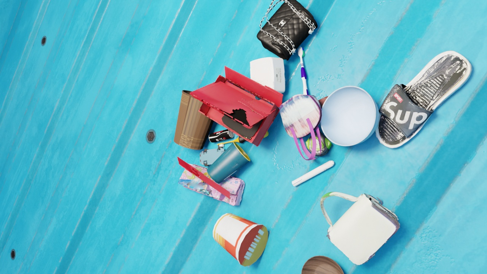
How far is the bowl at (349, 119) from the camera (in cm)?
88.5
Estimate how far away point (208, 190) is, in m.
1.091
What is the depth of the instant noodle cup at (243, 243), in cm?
101.8
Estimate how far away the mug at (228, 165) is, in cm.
106.7
